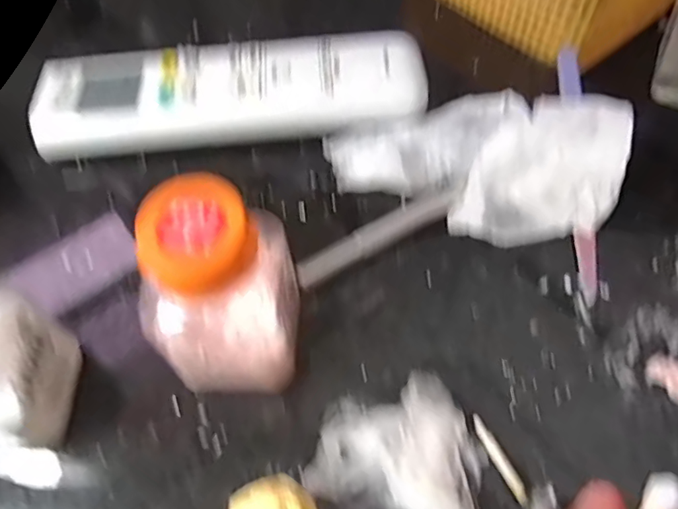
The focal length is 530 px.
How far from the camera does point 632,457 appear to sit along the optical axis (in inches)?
6.73

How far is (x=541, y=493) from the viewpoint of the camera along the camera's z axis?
16.6cm

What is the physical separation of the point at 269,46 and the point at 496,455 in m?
0.20

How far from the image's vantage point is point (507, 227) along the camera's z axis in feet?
0.70

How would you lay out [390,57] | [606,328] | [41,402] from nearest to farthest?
1. [41,402]
2. [606,328]
3. [390,57]

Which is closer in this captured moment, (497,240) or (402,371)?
(402,371)

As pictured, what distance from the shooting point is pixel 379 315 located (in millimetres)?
200

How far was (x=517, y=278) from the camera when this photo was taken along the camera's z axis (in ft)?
0.68

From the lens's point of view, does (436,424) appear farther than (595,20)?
No

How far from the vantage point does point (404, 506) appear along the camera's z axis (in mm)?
165

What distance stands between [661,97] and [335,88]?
0.591ft

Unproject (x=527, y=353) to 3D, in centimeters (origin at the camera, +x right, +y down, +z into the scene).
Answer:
(6.8, 3.6, 19.1)

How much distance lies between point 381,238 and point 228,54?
0.384 ft

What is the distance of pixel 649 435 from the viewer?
0.17 m

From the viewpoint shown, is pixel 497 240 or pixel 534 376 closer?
pixel 534 376

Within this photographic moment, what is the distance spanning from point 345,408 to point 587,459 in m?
0.08

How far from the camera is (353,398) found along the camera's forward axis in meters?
0.18

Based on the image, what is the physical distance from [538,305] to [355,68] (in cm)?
13.3

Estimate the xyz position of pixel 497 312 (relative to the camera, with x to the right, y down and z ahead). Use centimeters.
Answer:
(6.0, 2.2, 20.0)

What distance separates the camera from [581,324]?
0.20m

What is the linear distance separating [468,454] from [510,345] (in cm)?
4.3

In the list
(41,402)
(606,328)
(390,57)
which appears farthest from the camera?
(390,57)

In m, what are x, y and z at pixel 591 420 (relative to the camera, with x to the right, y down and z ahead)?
(0.085, 0.056, 0.178)
